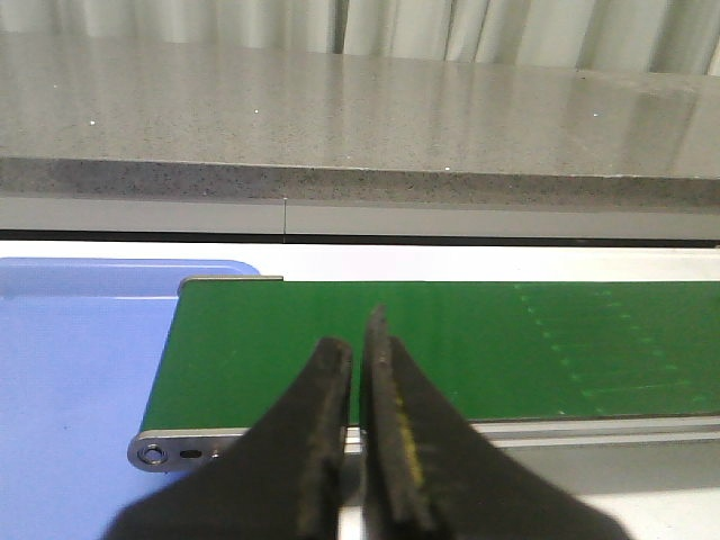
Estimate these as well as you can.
Can you tell how far point (615,388) is from the camera in cm? Leave out the unit. Answer: 35.8
Any idea how far point (683,303) is from point (151,468) in cm? Leave out the unit. Answer: 41.1
How far does point (677,330) lie from the point of view of this shot in cm? Leave out the unit. Answer: 41.8
Which object, point (649,66) or point (151,468), has more distance to the camera? Answer: point (649,66)
